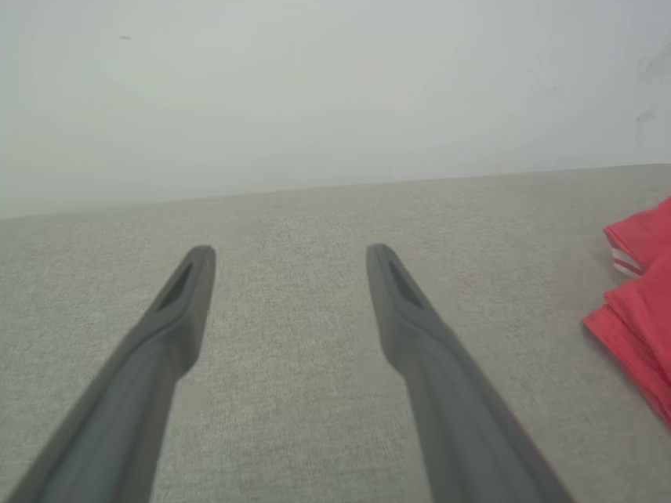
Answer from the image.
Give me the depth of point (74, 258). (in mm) Its depth is about 316 mm.
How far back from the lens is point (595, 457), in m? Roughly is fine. Estimated at 0.20 m.
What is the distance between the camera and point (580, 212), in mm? The camera is 394 mm from point (580, 212).
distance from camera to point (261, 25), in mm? I'd estimate 478 mm.
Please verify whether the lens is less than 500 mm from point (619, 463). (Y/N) Y
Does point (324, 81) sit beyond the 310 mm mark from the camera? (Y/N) Y
